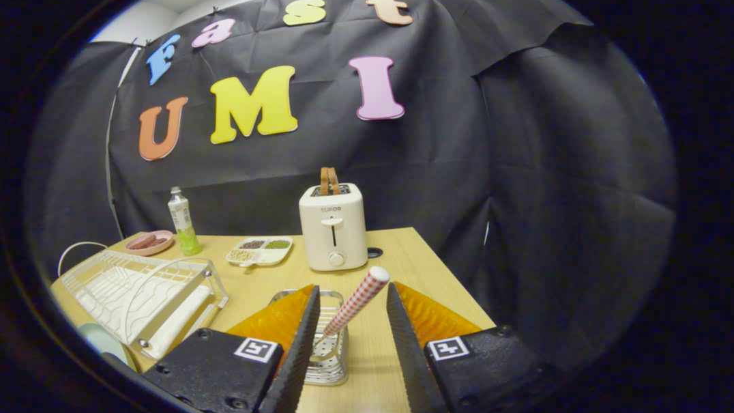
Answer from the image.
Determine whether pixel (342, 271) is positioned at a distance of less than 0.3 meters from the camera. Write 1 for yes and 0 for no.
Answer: 0
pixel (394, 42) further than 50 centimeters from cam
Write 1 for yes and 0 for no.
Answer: 1
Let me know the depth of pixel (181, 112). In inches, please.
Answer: Roughly 21.9 inches from the viewpoint.
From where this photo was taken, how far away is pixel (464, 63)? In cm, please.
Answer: Around 64.2 centimeters.
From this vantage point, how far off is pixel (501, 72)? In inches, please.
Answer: The camera is 19.1 inches from pixel (501, 72).
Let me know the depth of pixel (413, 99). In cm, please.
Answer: Close to 68.9 centimeters.
